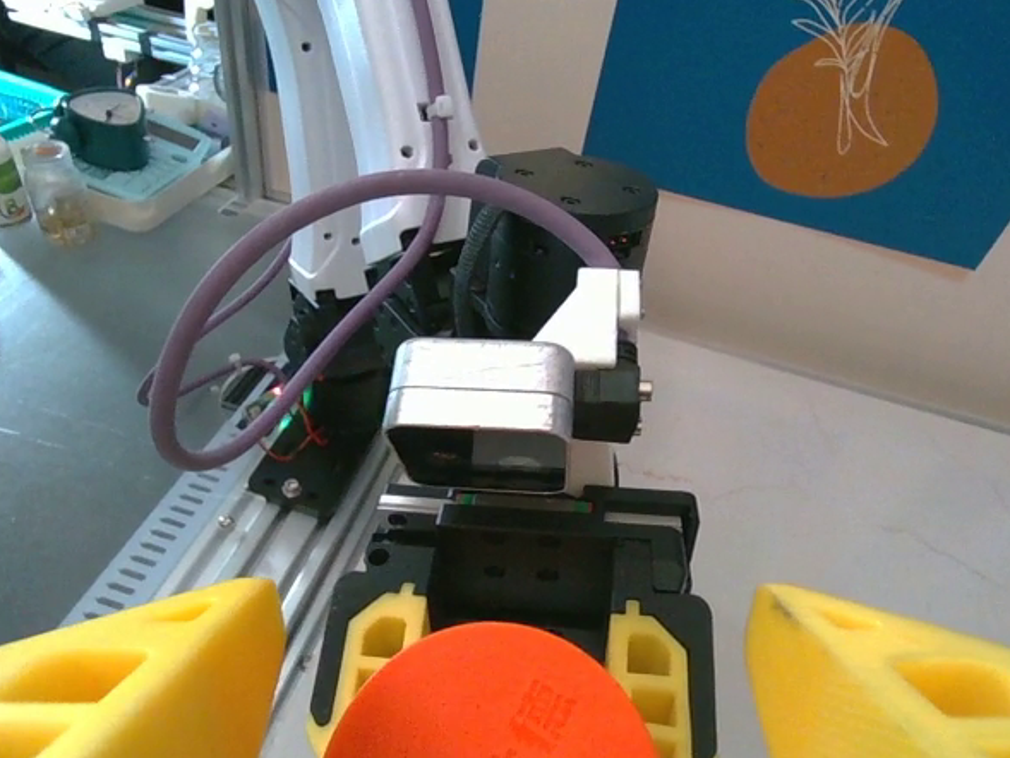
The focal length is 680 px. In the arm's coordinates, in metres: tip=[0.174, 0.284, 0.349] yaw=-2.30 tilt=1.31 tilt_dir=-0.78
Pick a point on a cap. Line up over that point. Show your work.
Cap: pixel (496, 709)
Where the gripper would land: (498, 663)
Error right in the image ≈ -0.001 m
Error up in the image ≈ -0.006 m
Image right, in the arm's axes = (cos(yaw), sin(yaw)) = (cos(-2.30), sin(-2.30)) = (-0.666, -0.746)
Image up, in the arm's axes = (-sin(yaw), cos(yaw)) = (0.746, -0.666)
Move = error right × image right + error up × image up = -0.001 × (-0.666, -0.746) + (-0.006) × (0.746, -0.666) = (-0.004, 0.005) m
Target = tip + move = (0.174, 0.284) + (-0.004, 0.005) = (0.170, 0.289) m
Distance to move = √((-0.004)² + 0.005²) = 0.006 m
Already lined up (within 0.02 m)? 0.006 < 0.02, so yes
